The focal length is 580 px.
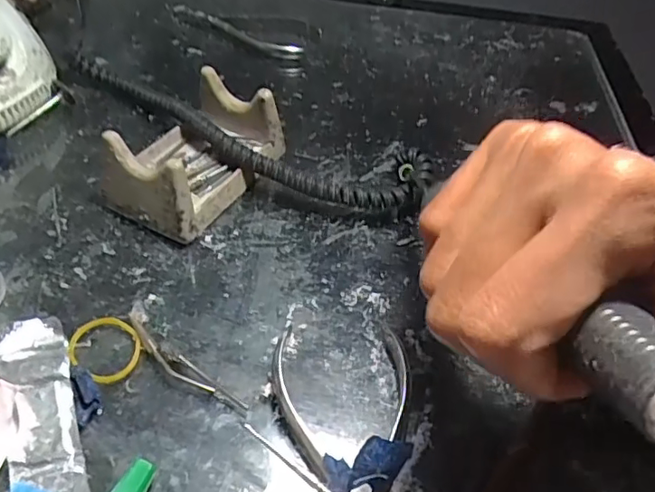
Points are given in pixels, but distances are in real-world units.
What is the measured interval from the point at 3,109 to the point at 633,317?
0.350 metres

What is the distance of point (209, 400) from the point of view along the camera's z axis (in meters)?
0.242

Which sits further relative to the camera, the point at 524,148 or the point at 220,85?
the point at 220,85

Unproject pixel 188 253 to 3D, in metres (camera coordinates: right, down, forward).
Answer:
(-0.072, 0.004, 0.299)

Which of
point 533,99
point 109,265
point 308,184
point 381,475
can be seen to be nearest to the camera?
point 381,475

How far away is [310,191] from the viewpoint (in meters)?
0.320

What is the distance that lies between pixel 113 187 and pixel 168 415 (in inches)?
5.11

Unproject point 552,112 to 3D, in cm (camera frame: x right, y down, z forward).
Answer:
(16.9, -10.0, 43.3)

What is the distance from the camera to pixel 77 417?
229mm

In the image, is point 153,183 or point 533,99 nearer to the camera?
point 153,183

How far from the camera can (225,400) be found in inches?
9.55

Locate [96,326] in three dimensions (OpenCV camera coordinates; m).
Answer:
(-0.105, 0.037, 0.262)

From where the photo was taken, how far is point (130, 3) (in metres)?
0.497

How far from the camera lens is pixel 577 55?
491 mm

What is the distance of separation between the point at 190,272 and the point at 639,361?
0.730 ft

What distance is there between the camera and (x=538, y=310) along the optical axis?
0.120 meters

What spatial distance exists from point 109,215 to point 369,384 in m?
0.168

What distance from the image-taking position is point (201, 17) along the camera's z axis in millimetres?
470

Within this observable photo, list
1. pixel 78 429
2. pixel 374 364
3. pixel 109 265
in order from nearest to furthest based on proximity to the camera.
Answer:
1. pixel 78 429
2. pixel 374 364
3. pixel 109 265

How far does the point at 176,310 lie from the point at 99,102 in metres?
0.190

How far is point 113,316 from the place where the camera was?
0.265m

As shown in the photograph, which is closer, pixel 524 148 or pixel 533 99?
pixel 524 148

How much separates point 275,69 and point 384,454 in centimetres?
32.1
